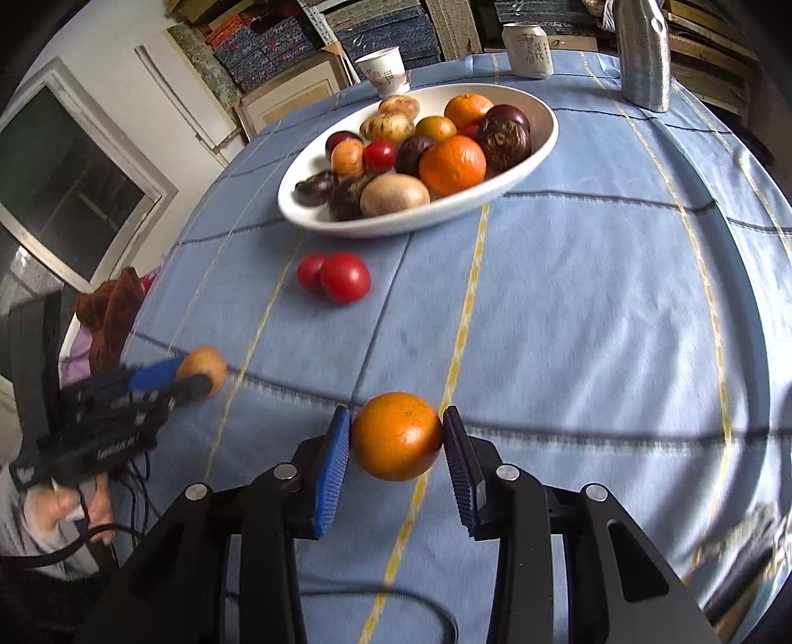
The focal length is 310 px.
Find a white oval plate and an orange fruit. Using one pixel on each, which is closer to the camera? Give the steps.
White oval plate: pixel (433, 99), depth ≈ 26.9 cm
Orange fruit: pixel (397, 430), depth ≈ 10.9 cm
Comparison: 10.9 < 26.9
Closer to the camera: orange fruit
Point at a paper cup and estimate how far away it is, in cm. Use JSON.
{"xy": [383, 77], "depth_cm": 34.3}
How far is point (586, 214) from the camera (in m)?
0.16
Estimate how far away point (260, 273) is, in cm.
25.9
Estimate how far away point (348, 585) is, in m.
0.12
